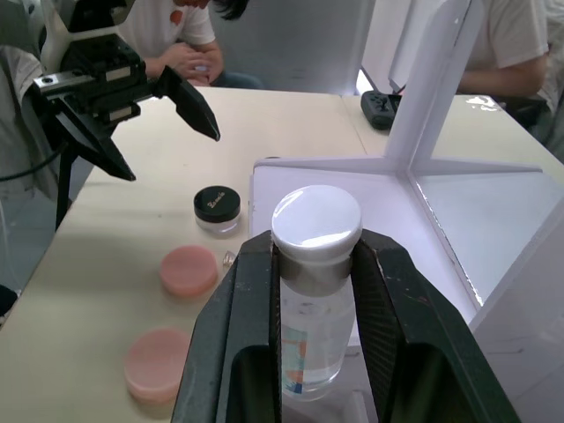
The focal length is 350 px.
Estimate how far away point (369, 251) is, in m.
0.082
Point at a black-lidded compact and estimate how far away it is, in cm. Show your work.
Pixel: (217, 207)
Edges: (194, 210), (240, 210)
Size in pixels = 240 - 194 = 46 px
Physical size: about 5.0 cm
Depth = focal length * physical size / size in pixels = 350 * 5.0 / 46 = 38.0 cm
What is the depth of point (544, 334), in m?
0.167
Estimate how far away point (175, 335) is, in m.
0.278
